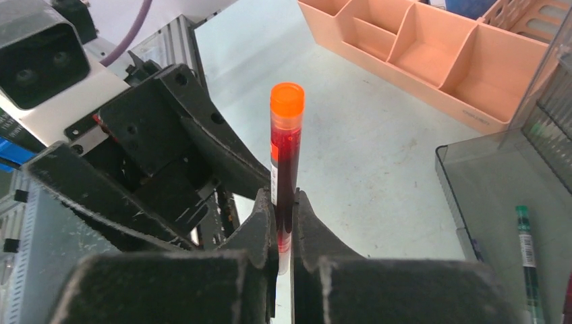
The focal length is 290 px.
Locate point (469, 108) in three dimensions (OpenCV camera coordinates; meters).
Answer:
(0.203, -0.060, 0.324)

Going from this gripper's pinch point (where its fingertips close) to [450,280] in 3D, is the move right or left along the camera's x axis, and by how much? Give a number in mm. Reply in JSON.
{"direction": "right", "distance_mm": 19}

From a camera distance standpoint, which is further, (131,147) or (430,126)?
(430,126)

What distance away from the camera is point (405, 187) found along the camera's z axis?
1.174ft

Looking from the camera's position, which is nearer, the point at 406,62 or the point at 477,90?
the point at 477,90

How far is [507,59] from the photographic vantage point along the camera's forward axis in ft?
1.012

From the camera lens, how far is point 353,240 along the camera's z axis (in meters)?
0.359

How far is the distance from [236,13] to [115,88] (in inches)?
21.40

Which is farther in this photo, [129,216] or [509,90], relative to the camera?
[509,90]

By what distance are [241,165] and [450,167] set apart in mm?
275

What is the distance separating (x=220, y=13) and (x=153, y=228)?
64.3 cm

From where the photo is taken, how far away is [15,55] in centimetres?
12.9

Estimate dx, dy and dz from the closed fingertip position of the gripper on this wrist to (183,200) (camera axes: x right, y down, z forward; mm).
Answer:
(-70, 9, 50)

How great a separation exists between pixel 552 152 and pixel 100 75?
0.351 metres

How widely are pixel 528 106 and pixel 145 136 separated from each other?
30.5 centimetres

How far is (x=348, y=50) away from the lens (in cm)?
43.9

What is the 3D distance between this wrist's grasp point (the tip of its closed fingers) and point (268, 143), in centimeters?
32.3

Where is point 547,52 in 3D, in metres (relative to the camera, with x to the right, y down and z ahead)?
(0.176, -0.075, 0.196)

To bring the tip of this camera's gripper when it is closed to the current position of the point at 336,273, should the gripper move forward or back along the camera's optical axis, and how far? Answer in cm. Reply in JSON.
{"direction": "back", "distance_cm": 11.7}

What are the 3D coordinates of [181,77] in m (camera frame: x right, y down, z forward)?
(-0.067, -0.054, 0.183)

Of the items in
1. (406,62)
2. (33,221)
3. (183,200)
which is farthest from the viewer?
(33,221)

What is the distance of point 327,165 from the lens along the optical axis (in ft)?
1.351

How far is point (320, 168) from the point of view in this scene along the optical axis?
414 millimetres

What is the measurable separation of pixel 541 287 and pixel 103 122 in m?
0.385

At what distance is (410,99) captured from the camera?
39.8 centimetres

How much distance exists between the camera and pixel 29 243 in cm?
62.1

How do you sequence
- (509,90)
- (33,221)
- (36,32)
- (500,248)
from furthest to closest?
(33,221)
(509,90)
(500,248)
(36,32)
